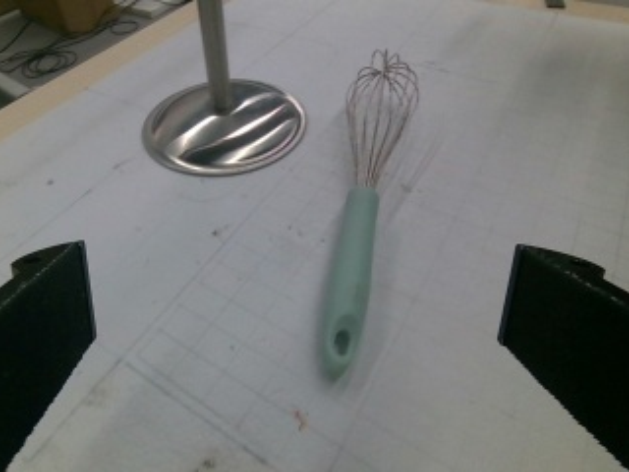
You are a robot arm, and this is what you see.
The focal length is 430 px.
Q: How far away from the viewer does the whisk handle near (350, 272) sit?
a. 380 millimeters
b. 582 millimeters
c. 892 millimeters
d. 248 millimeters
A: d. 248 millimeters
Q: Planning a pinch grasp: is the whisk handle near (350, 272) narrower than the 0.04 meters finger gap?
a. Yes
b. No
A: a. Yes
